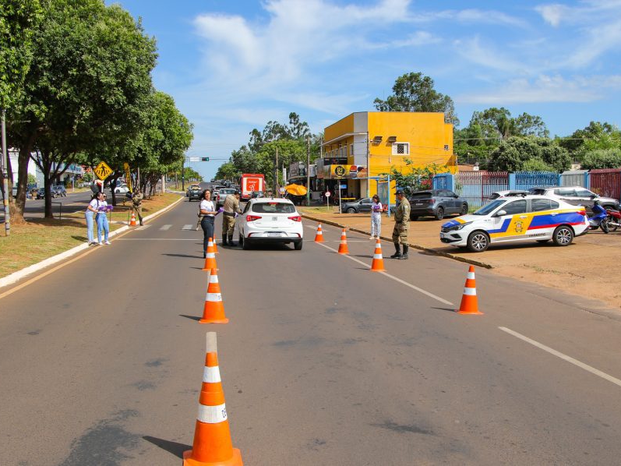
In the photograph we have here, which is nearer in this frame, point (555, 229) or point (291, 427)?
point (291, 427)

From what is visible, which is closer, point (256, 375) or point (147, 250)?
point (256, 375)

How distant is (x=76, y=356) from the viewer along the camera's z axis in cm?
662

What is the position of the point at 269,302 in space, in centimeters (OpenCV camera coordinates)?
(-66, 112, 997)

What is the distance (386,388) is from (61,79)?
65.0 ft

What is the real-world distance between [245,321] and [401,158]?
162 ft

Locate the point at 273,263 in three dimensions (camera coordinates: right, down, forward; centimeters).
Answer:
(-93, 77, 1548)

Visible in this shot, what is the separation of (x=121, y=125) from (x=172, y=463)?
847 inches

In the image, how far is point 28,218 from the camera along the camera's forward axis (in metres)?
30.7

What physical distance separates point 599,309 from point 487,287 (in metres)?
2.49

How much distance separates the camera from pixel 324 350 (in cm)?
697

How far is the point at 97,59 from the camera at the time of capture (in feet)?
70.7

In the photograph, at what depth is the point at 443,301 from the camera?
10.3 meters

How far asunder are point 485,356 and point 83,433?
4.25 m

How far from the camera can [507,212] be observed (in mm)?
18426

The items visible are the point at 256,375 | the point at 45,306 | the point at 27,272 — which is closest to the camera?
the point at 256,375

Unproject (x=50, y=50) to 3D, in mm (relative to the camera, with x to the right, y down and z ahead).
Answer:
(-8924, -6265, 21338)

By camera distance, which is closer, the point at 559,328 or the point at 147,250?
the point at 559,328

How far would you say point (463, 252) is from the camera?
18.9 meters

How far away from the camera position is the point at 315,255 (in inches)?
699

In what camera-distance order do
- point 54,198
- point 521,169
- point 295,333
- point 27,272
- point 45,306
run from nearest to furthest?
point 295,333 < point 45,306 < point 27,272 < point 521,169 < point 54,198

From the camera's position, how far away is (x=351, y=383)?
19.0ft

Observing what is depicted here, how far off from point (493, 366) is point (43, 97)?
2049 cm
